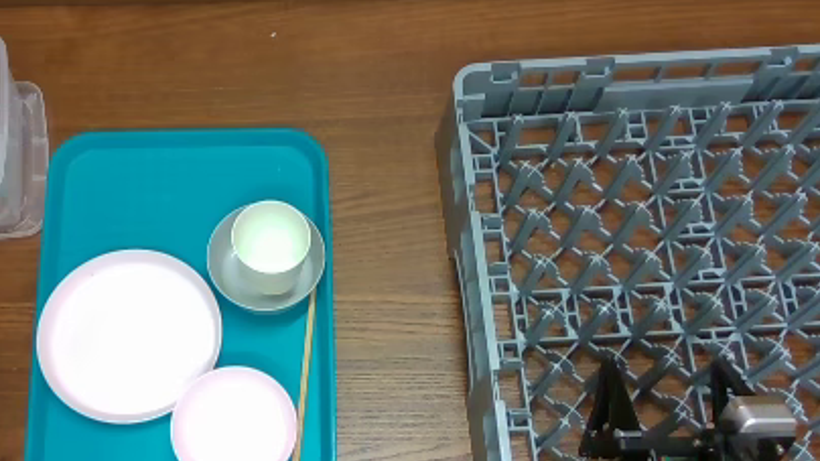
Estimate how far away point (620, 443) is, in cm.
68.0
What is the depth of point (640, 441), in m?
0.682
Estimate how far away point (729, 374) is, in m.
0.736
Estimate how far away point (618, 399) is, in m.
0.706
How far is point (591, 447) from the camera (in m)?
0.718
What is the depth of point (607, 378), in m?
0.727
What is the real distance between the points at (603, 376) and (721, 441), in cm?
11.5
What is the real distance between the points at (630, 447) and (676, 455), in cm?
3.3
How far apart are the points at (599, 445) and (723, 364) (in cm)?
13.3
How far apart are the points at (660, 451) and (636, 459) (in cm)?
1.8
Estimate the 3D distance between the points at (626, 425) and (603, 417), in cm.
5.0
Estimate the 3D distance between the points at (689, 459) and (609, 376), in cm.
8.5
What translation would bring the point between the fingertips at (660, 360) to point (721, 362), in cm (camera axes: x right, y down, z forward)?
4.8, 0.1, -0.4
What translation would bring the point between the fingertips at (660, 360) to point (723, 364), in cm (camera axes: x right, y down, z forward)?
4.8, 0.3, -0.6
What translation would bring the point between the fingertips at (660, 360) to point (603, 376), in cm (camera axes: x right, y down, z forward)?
-5.0, 1.2, -1.3
